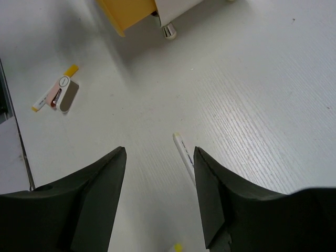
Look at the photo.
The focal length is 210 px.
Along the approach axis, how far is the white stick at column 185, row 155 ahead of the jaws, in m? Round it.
Approx. 0.09 m.

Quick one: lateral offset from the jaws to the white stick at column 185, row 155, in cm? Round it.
Around 3 cm right.

